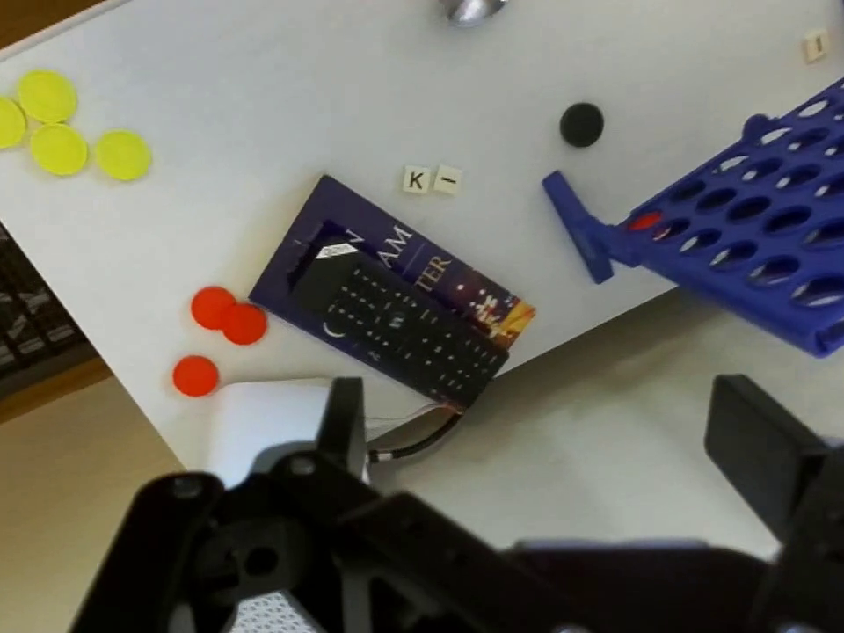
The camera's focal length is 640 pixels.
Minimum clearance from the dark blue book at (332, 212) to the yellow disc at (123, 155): 9.7 centimetres
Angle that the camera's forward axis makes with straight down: 23°
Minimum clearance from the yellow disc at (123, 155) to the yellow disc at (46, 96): 2.1 centimetres
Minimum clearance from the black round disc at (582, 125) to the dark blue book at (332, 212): 11.6 centimetres
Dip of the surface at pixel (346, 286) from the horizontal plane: 6°
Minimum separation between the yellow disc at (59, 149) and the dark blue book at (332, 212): 13.1 centimetres
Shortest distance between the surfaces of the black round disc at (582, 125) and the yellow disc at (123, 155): 28.8 centimetres
